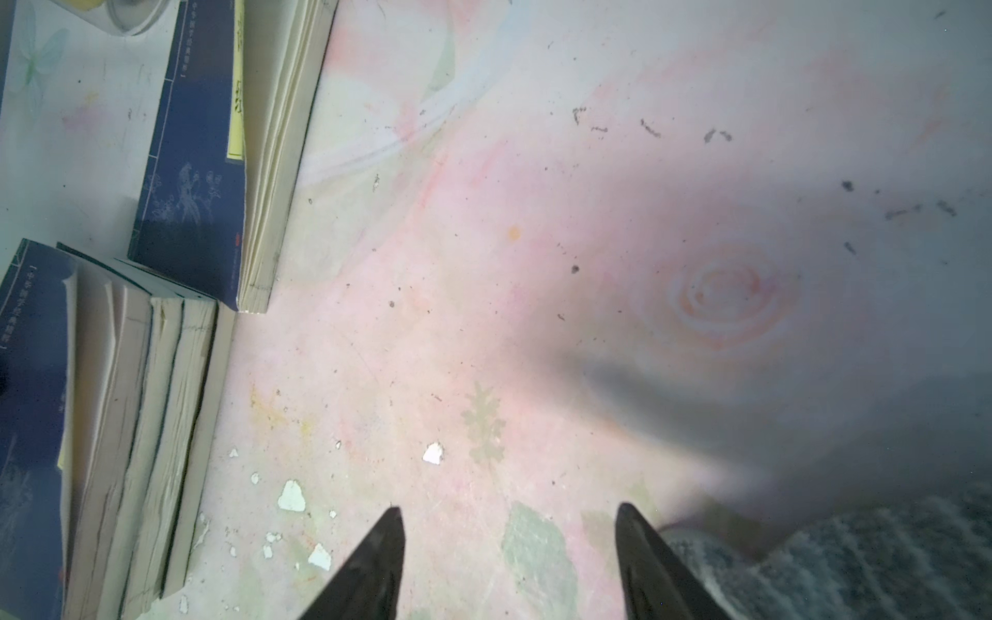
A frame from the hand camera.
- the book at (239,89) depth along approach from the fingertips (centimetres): 17
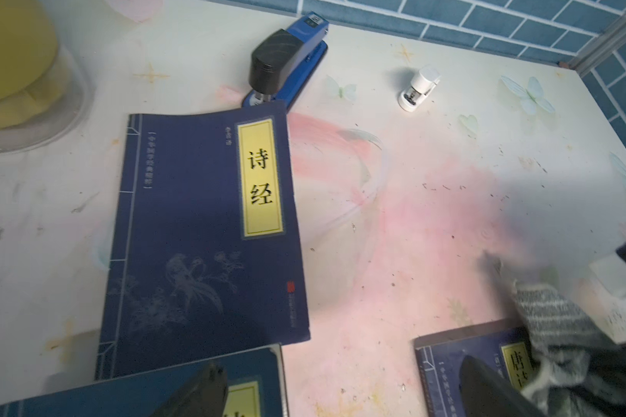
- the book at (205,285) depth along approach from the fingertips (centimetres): 8
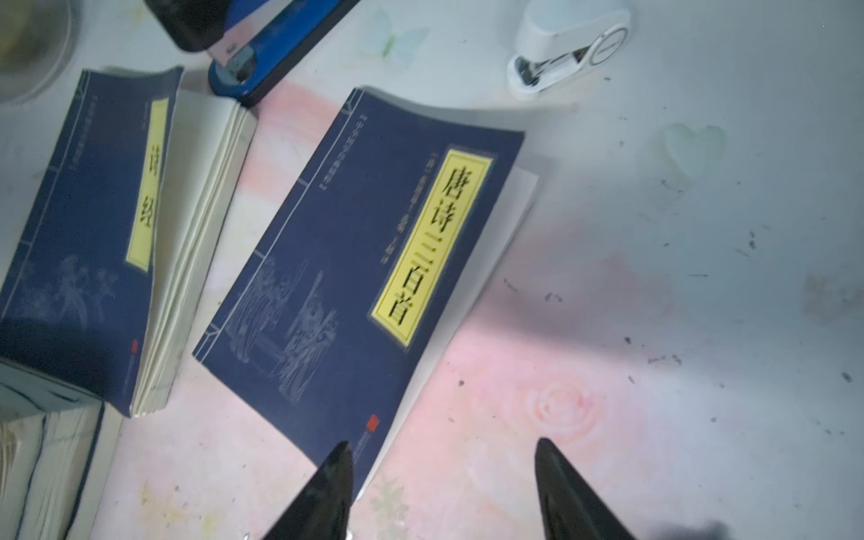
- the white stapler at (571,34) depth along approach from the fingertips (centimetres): 13
